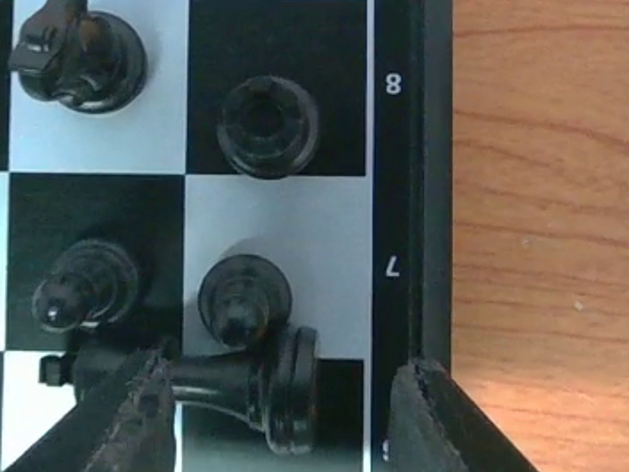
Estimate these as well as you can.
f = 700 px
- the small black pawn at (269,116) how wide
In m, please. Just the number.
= 0.017
